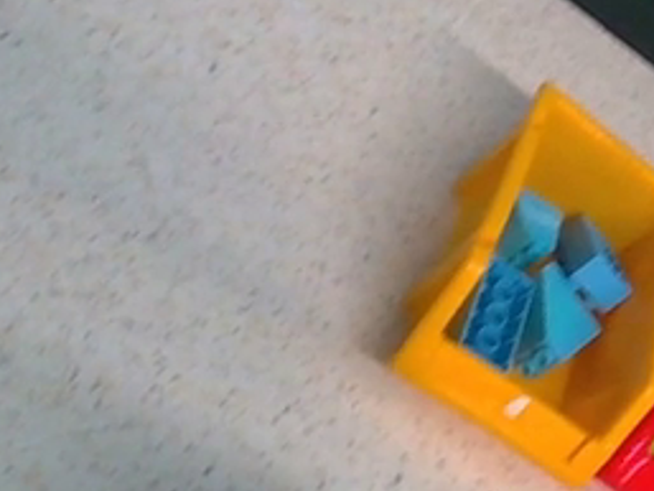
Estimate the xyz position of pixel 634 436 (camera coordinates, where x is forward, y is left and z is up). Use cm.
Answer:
(48.8, -15.8, -9.8)

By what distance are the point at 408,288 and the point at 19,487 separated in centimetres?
22.1

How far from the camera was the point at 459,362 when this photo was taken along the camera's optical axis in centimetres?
46.6

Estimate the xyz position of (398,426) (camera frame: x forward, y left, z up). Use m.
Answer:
(0.488, -0.036, -0.090)

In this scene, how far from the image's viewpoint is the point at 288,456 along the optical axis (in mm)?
455

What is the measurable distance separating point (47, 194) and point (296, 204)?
0.403ft

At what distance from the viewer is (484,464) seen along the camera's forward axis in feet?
1.639

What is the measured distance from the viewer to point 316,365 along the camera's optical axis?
1.585 ft

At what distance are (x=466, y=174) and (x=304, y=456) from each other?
203 mm

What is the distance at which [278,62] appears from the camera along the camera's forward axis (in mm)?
561

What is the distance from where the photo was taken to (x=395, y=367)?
470 mm

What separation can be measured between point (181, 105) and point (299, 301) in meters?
0.116

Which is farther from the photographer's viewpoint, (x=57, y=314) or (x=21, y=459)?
(x=57, y=314)

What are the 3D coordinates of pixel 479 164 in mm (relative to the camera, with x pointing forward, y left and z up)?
(597, -93, 49)

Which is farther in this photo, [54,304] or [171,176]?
[171,176]

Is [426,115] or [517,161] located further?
[426,115]

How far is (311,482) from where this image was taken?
1.486 ft

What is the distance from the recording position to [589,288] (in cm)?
53.4

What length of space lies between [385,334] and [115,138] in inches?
6.35

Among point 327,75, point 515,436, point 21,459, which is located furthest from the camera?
point 327,75

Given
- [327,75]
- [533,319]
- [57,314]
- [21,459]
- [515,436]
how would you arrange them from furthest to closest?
[327,75] > [533,319] > [515,436] > [57,314] > [21,459]

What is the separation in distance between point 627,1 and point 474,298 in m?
0.313

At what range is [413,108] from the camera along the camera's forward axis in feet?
1.946
